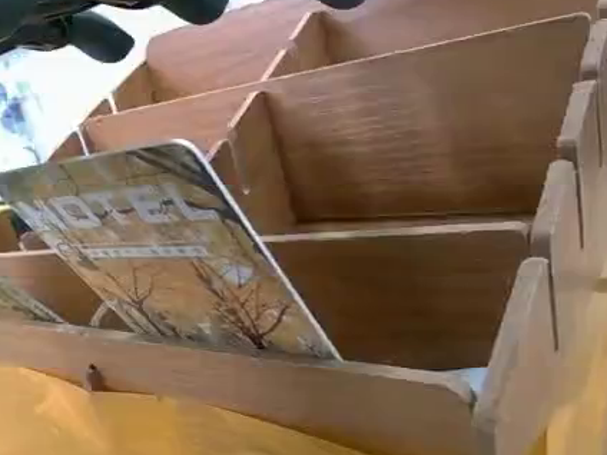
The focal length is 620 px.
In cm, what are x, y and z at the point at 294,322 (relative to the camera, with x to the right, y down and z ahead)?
(-0.2, 1.6, 10.4)

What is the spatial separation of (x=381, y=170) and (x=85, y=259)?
0.348 ft

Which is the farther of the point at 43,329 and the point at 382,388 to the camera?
the point at 43,329

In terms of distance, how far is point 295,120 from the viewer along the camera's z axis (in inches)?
7.93

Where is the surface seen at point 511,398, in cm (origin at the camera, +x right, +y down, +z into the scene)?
(2.9, 2.4, 9.2)

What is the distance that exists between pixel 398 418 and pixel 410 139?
106mm

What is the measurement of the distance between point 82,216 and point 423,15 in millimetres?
149

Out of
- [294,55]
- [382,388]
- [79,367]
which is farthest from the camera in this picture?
[294,55]

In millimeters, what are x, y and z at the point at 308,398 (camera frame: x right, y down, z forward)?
(1, 30, 110)

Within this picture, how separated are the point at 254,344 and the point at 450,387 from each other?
1.49 inches

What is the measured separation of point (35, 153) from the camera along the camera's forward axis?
0.910 meters

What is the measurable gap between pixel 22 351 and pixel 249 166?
0.088m

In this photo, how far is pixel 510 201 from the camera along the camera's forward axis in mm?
184

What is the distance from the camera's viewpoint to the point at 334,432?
110 millimetres

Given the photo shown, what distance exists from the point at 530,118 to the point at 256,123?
3.14 inches

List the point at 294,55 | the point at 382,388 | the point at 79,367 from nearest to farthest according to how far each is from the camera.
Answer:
the point at 382,388, the point at 79,367, the point at 294,55

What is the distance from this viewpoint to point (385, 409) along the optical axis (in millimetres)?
101

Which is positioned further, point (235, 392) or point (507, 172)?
point (507, 172)

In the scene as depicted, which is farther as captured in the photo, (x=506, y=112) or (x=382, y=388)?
(x=506, y=112)

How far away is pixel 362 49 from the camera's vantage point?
22.7 centimetres

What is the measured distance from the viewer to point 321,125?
198 millimetres

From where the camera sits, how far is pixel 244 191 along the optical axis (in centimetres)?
19.5

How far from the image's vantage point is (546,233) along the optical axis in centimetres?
10.3
